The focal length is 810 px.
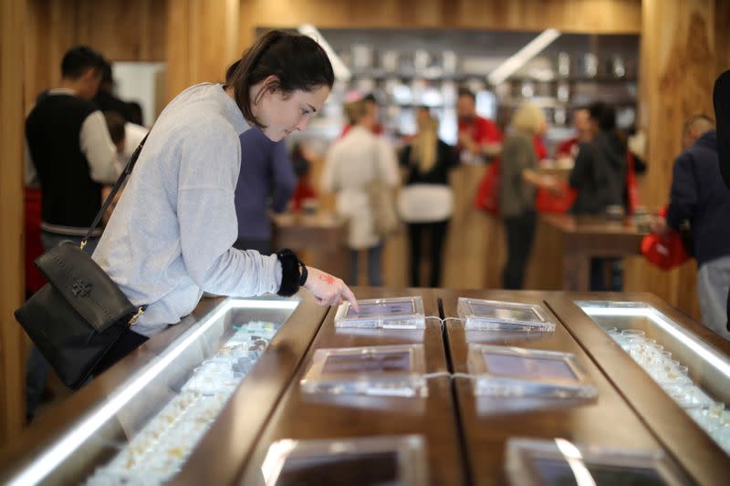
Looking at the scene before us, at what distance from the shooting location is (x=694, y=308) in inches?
238

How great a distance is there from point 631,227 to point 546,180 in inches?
49.4

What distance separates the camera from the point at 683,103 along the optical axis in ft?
20.6

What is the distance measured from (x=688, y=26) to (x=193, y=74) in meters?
3.85

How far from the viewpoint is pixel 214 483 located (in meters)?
1.22

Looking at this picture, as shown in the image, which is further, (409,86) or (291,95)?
(409,86)

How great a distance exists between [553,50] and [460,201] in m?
3.59

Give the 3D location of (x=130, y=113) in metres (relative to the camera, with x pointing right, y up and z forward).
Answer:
(-1.53, 0.84, 5.29)

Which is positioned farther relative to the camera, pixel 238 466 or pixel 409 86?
pixel 409 86

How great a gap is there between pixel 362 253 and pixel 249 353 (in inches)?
211

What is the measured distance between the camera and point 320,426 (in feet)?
4.76

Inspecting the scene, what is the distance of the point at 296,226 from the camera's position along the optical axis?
5.60 metres

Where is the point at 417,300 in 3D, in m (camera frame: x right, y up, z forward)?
(0.16, -0.18, 2.49)

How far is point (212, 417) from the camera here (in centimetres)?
154

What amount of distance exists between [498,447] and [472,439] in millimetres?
48

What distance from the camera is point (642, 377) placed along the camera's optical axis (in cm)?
180

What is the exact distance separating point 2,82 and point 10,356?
100 centimetres

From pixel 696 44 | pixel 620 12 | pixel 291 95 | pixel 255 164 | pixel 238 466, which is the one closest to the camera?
pixel 238 466

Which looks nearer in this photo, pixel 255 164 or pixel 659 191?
pixel 255 164

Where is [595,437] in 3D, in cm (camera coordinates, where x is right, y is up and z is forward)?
(40, -34, 141)

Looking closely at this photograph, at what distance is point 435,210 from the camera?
6.53 metres

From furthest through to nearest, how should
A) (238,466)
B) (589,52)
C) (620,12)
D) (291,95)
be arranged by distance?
(589,52) > (620,12) > (291,95) > (238,466)

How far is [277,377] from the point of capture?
175 cm
